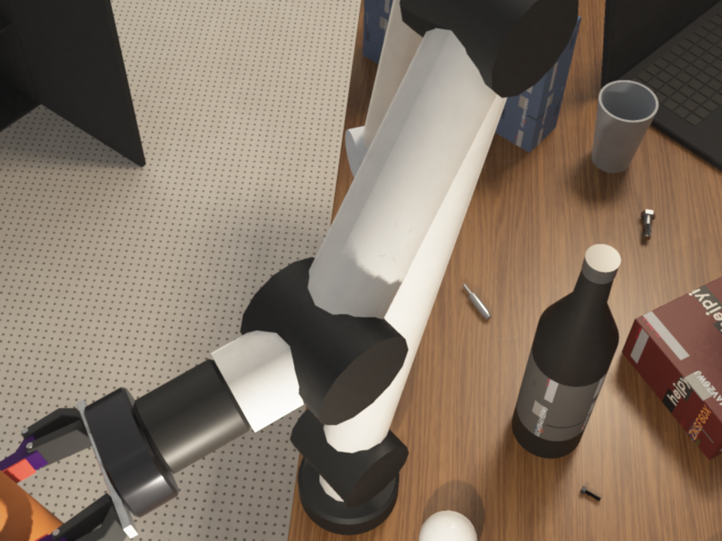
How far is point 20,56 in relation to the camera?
2414 mm

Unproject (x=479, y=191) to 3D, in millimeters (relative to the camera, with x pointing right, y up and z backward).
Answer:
(150, 99, -1333)

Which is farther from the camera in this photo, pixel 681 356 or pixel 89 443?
pixel 681 356

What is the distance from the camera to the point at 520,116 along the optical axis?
134.1cm

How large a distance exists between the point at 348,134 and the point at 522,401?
1.132ft

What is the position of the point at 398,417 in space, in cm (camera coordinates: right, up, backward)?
(4.0, -15.9, -114.0)

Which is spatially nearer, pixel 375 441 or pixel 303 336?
pixel 303 336

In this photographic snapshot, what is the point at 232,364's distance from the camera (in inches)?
26.82

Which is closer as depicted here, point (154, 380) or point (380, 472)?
point (380, 472)

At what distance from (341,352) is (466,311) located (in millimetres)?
574

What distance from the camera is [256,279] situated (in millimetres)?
2232

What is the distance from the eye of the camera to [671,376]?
111.8 cm

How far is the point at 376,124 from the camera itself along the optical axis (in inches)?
42.35

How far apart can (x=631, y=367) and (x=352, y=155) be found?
0.392 meters

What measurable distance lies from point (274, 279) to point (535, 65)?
21.9 centimetres

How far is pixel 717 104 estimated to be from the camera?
1415 mm

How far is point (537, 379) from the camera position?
1.016 meters
